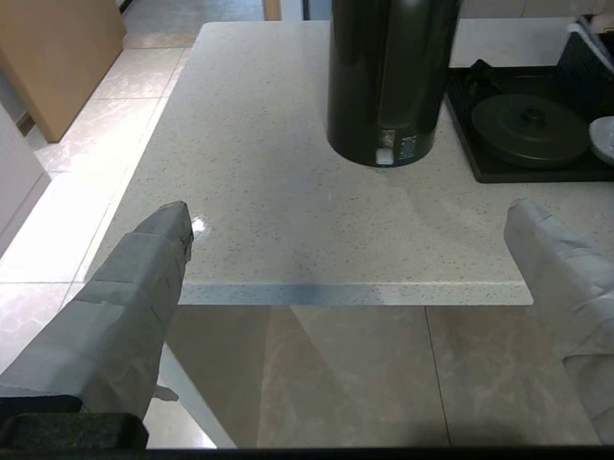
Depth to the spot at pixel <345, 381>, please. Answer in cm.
Somewhere near 118.2 centimeters.

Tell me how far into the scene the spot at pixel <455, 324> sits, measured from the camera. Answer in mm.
That's 1279 millimeters.

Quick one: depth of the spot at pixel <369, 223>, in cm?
Somewhere near 43.1 centimeters.

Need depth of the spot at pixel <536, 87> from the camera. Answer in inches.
It's about 23.2 inches away.

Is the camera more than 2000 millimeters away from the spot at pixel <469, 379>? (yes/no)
no

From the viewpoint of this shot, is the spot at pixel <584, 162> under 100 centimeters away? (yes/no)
yes

